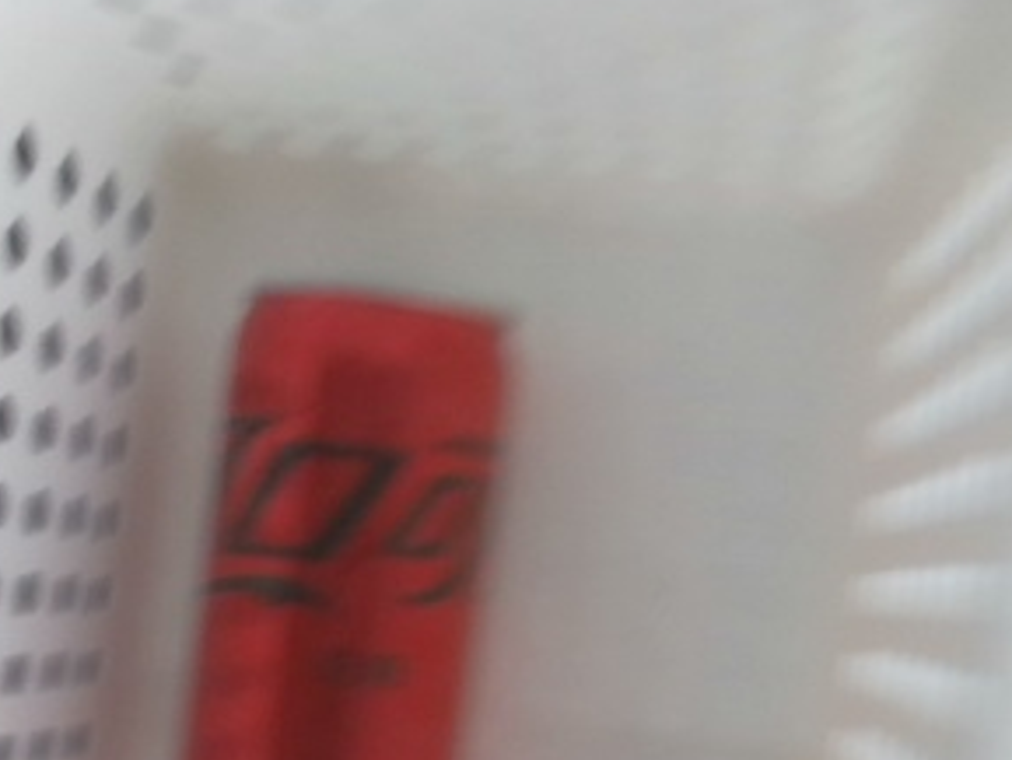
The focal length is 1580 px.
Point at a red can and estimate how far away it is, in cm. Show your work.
Pixel: (372, 376)
Edge pixels: (202, 656), (459, 692)
Apparent span = √((459 − 202)² + (692 − 656)²) = 260 px
Physical span ≈ 4.3 cm
Depth = focal length × physical span ÷ apparent span = 1580 × 4.3 ÷ 260 = 26.1 cm
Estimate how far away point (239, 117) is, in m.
0.301
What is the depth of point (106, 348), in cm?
30.5
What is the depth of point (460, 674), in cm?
26.9
